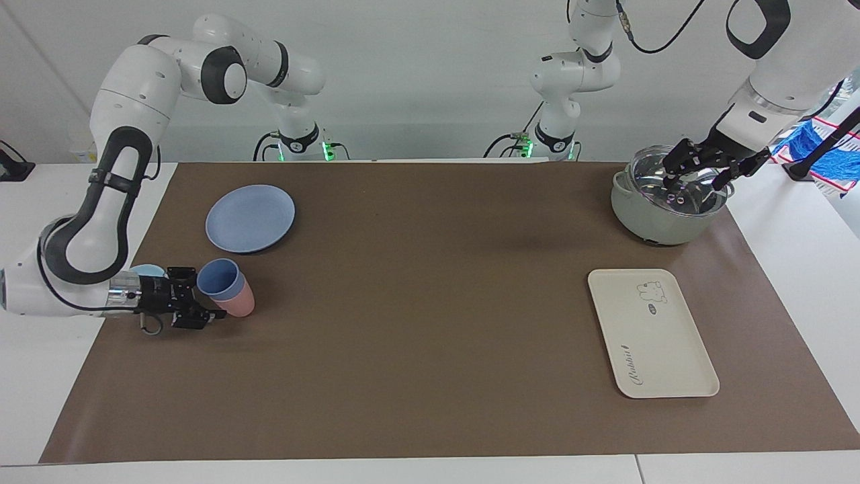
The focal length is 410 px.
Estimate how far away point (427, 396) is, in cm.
85.1
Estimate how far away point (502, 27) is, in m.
1.551
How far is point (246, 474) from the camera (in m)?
0.764
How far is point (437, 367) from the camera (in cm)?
88.5
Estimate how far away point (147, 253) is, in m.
1.034
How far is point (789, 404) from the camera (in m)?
0.860
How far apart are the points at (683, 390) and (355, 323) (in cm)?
71.7
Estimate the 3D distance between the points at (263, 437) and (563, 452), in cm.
58.0
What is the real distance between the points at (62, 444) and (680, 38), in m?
2.219
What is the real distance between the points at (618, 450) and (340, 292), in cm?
66.9
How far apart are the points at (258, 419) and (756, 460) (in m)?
0.974
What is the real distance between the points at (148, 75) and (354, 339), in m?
0.630
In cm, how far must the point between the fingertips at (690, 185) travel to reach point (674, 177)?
6.0
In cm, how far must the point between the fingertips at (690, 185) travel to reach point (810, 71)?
27.1
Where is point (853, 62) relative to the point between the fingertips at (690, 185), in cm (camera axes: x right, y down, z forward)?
2.1, -10.6, -26.7
